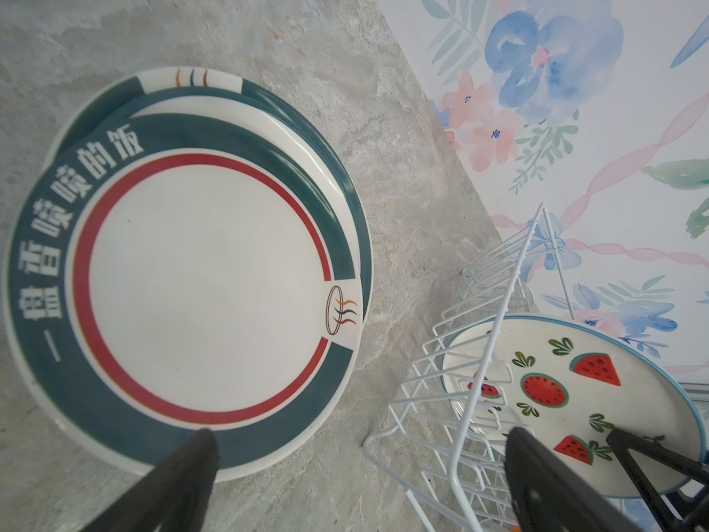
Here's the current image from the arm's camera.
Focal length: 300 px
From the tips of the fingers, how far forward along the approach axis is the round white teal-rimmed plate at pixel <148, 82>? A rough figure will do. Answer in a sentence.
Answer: The remaining forward travel before the fingers are even with the round white teal-rimmed plate at pixel <148, 82> is 12 centimetres.
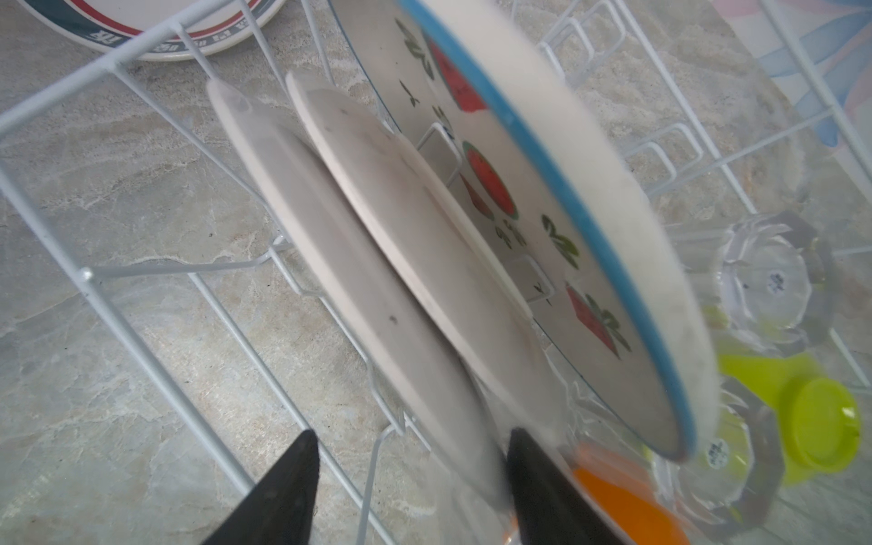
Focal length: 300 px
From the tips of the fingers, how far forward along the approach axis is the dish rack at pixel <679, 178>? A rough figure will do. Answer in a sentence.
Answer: The remaining forward travel before the fingers are even with the dish rack at pixel <679, 178> is 22 centimetres.
